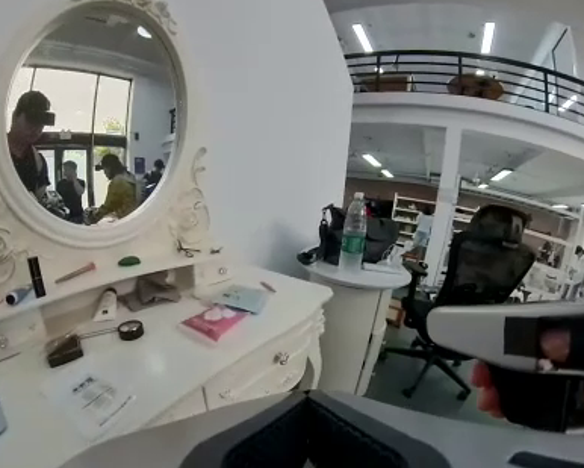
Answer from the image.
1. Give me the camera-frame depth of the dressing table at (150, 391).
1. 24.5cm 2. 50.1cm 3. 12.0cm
1
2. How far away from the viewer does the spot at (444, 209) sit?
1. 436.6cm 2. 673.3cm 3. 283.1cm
3
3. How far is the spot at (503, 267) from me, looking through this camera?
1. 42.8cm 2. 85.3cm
2
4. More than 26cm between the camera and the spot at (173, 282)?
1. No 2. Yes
2
